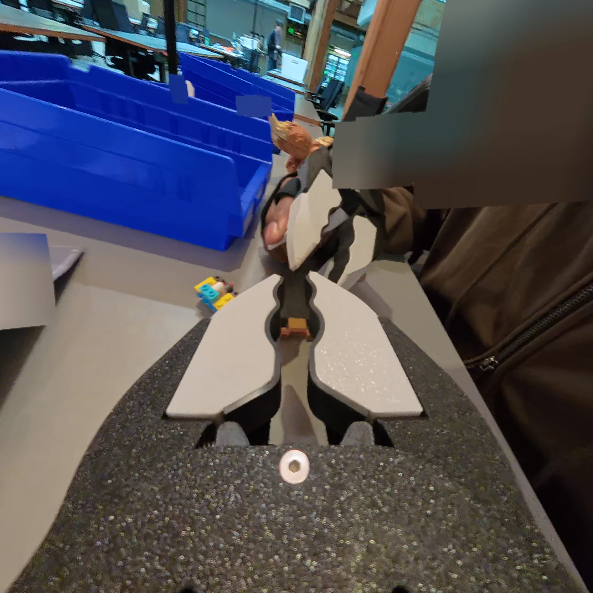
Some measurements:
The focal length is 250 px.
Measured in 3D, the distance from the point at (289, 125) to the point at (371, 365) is 46.4 cm.
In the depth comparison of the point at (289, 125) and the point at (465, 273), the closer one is the point at (465, 273).
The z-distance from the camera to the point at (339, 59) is 493.5 cm.
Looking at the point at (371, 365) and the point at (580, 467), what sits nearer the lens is the point at (371, 365).
